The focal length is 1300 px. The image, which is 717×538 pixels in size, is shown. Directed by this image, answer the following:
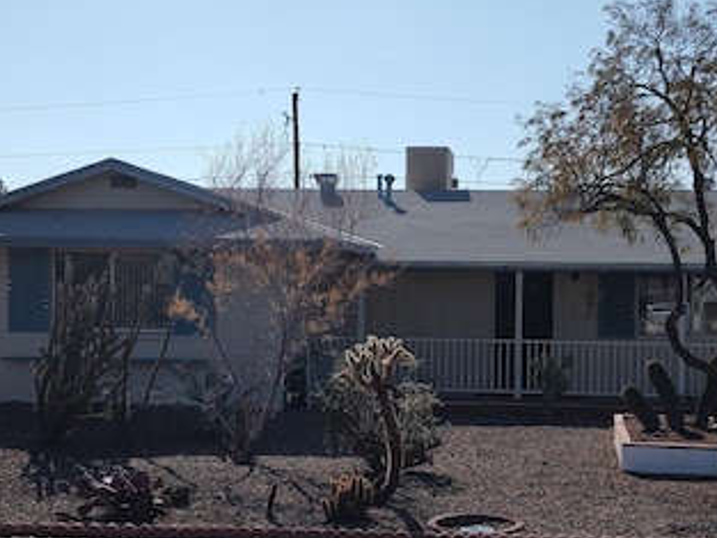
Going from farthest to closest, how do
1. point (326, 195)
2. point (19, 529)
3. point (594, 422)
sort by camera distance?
1. point (326, 195)
2. point (594, 422)
3. point (19, 529)

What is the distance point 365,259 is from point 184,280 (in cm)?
256

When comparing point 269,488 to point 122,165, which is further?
point 122,165

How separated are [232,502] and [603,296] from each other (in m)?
10.5

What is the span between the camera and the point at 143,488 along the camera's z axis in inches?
425

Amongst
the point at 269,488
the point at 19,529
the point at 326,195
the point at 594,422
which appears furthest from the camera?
the point at 326,195

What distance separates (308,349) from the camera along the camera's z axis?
17.9m

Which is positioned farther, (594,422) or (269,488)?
(594,422)

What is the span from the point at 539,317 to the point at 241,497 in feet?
34.4

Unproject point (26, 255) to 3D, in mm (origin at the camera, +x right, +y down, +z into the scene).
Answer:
(-4740, -200, 18943)

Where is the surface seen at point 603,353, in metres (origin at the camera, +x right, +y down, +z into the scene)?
(3.78, 1.31, 19.97)

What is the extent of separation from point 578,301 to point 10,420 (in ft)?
29.5

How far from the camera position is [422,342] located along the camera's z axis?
20144 mm

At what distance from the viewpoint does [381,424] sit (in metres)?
12.4

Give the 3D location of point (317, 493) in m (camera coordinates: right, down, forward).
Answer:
(-0.37, 2.02, 11.83)

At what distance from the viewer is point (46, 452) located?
14.5 metres

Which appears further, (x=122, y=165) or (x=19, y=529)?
(x=122, y=165)

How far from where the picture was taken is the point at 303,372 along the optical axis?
61.6 feet

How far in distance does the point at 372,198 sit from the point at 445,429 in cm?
921

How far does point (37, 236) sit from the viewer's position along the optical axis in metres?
18.4

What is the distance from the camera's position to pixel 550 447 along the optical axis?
15.1m

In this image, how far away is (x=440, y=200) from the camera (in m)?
24.9

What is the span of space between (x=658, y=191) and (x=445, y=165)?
11849 millimetres
